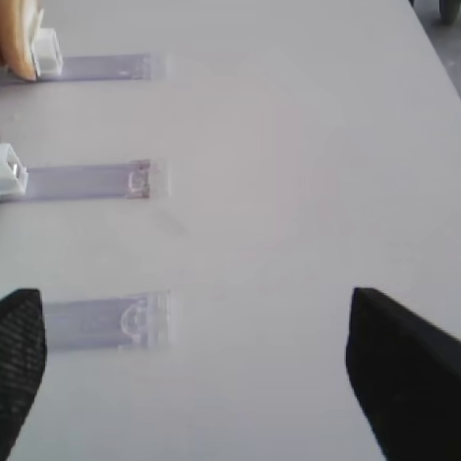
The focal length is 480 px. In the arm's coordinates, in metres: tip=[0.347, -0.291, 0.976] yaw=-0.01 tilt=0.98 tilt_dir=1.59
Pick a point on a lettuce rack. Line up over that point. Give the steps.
Lettuce rack: at (108, 320)
Spot straight below the gripper: (205, 453)
Error right in the picture ≈ -0.067 m
Error up in the picture ≈ 0.081 m
Picture right, in the arm's axes = (cos(yaw), sin(yaw)) = (cos(-0.01), sin(-0.01)) = (1.000, -0.010)
Picture up, in the arm's axes = (-sin(yaw), cos(yaw)) = (0.010, 1.000)
Move = error right · picture right + error up · picture up = -0.067 · (1.000, -0.010) + 0.081 · (0.010, 1.000) = (-0.066, 0.082) m
Goal = tip + move = (0.347, -0.291) + (-0.066, 0.082) = (0.281, -0.209) m
Length of the move = √((-0.066)² + 0.082²) = 0.105 m
Lined up already (within 0.02 m)? 0.105 ≥ 0.02, so no
